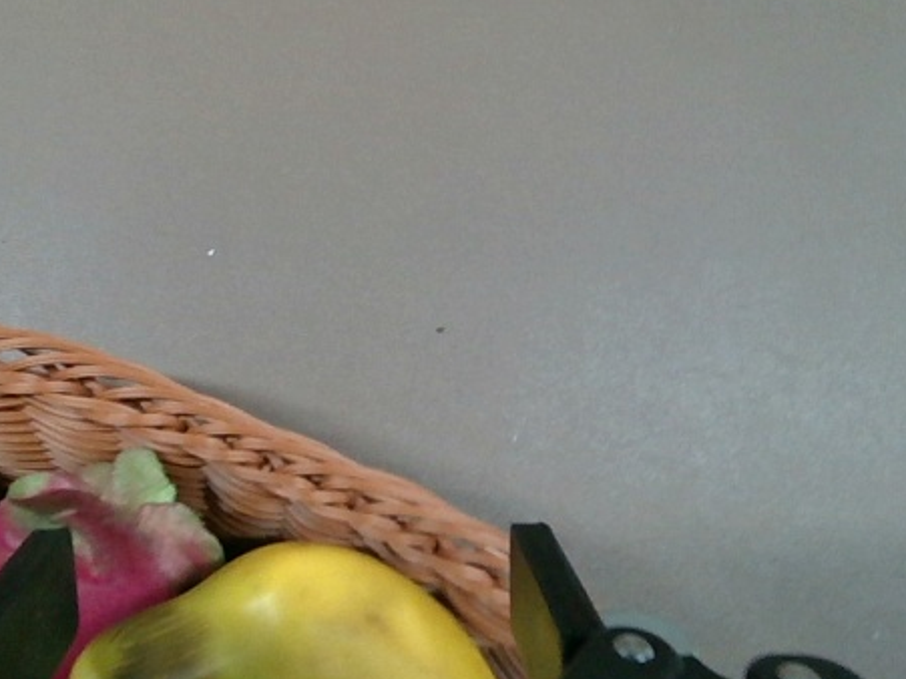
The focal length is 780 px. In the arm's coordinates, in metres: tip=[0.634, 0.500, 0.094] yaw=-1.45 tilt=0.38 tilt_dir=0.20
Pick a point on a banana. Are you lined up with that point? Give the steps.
Banana: pixel (300, 641)
Where the gripper would land: (300, 536)
Offset right in the image ~ 0.000 m
Offset up in the image ~ -0.021 m
Image right, in the arm's axes = (cos(yaw), sin(yaw)) = (cos(-1.45), sin(-1.45)) = (0.121, -0.993)
Image up, in the arm's axes = (-sin(yaw), cos(yaw)) = (0.993, 0.121)
Move = offset right * image right + offset up * image up = 0.000 * (0.121, -0.993) + (-0.021) * (0.993, 0.121) = (-0.021, -0.003) m
New position = tip + move = (0.634, 0.500) + (-0.021, -0.003) = (0.613, 0.497) m
Distance to move = sqrt((-0.021)**2 + (-0.003)**2) = 0.021 m
Lined up (within 0.02 m)? 0.021 >= 0.02, so no
